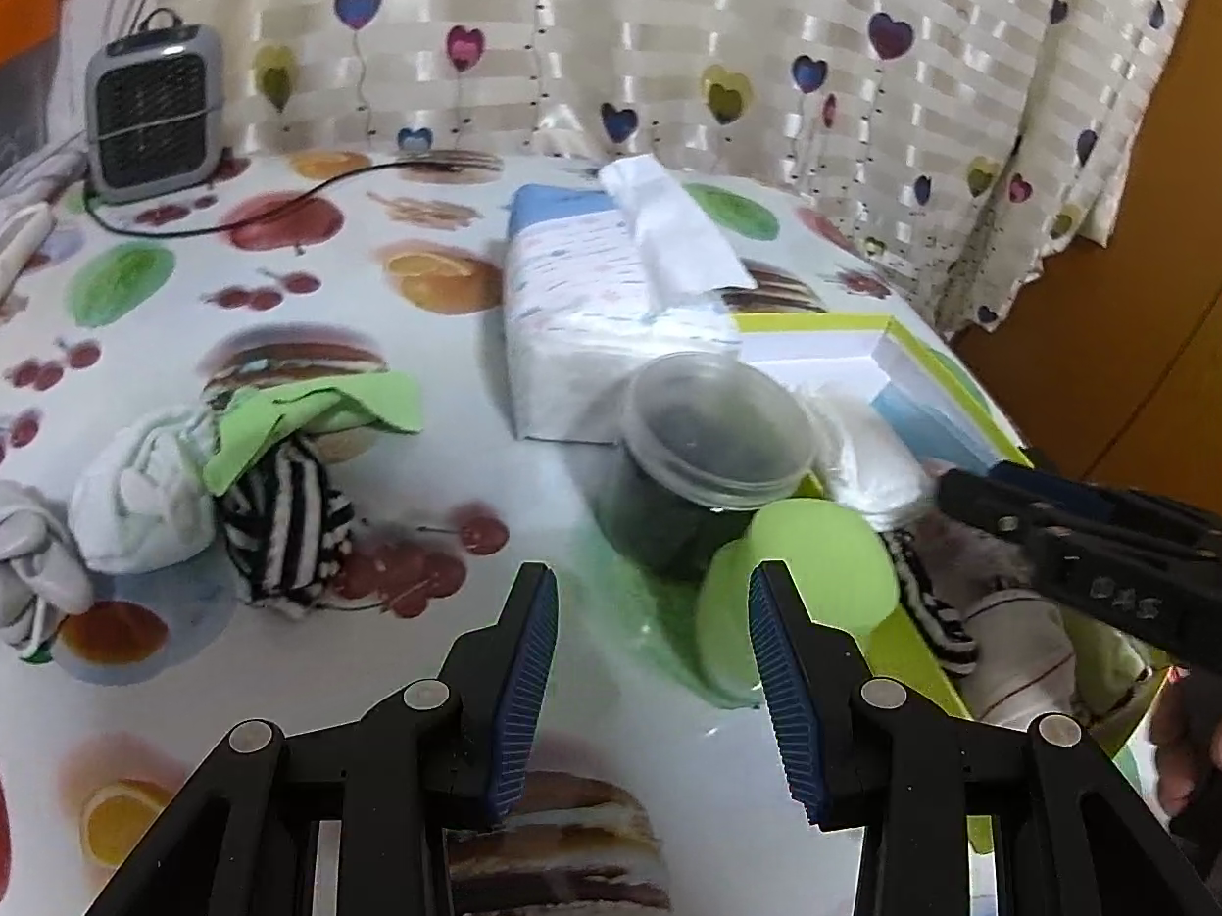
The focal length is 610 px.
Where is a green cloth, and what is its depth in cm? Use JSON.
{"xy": [386, 400], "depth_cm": 23.2}
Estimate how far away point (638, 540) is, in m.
0.222
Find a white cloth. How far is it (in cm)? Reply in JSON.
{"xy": [141, 510], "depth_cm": 14.0}
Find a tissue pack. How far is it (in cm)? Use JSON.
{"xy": [588, 316], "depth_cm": 22.4}
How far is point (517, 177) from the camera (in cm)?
46.3
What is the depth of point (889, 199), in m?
0.810
